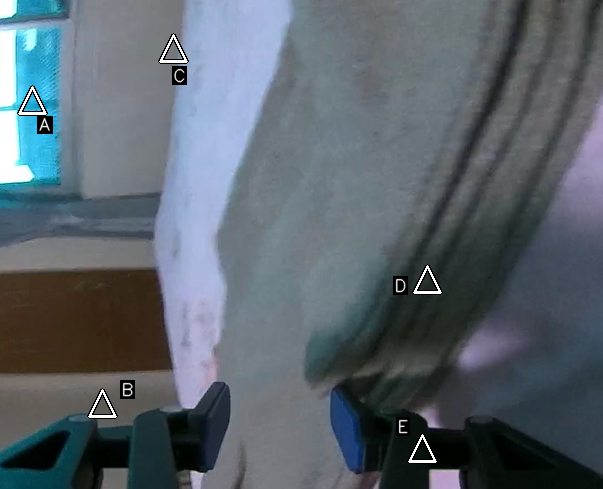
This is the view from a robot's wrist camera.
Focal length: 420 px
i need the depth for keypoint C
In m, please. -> 1.51
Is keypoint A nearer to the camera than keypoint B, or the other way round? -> keypoint A
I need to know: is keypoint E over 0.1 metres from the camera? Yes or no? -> No.
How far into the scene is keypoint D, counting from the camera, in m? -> 0.12
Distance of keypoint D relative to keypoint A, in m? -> 1.97
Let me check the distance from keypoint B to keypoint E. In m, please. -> 2.75
